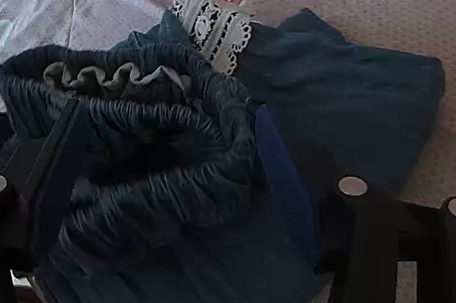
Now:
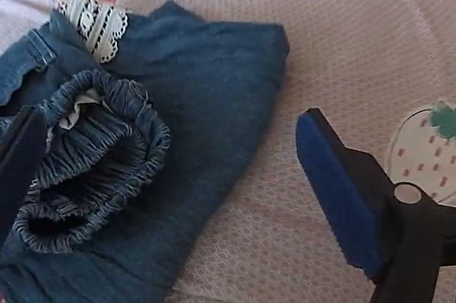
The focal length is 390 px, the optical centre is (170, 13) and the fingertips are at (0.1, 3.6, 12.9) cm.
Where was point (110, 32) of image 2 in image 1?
[229, 43]
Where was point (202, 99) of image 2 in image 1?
[332, 143]
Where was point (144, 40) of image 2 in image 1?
[270, 59]
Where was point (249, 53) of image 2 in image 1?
[397, 91]
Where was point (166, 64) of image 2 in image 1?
[293, 92]
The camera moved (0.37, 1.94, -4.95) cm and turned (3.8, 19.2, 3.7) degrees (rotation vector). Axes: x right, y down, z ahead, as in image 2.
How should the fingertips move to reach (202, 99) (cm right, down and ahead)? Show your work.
Same point in image 1: (332, 143)
Lens distortion: too large to triangulate
Depth ~ 21.2 cm
Right of the camera = (x - centre x) * depth / focal length = (202 - 170) * 21.2 / 390 = 1.7 cm
Down from the camera = (y - centre y) * depth / focal length = (99 - 13) * 21.2 / 390 = 4.7 cm
Offset = (right, down, depth) - fingertips = (1.7, 4.7, 21.2) - (0.1, 3.6, 12.9) = (1.6, 1.1, 8.3) cm
Would closing now pinch that exact spot? no
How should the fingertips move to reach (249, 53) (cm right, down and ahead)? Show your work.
Same point in image 1: (397, 91)
Lens distortion: too large to triangulate
Depth ~ 21.7 cm
Right of the camera = (x - centre x) * depth / focal length = (249 - 170) * 21.7 / 390 = 4.4 cm
Down from the camera = (y - centre y) * depth / focal length = (53 - 13) * 21.7 / 390 = 2.2 cm
Offset = (right, down, depth) - fingertips = (4.4, 2.2, 21.7) - (0.1, 3.6, 12.9) = (4.3, -1.4, 8.8) cm
Would closing now pinch that exact spot? no
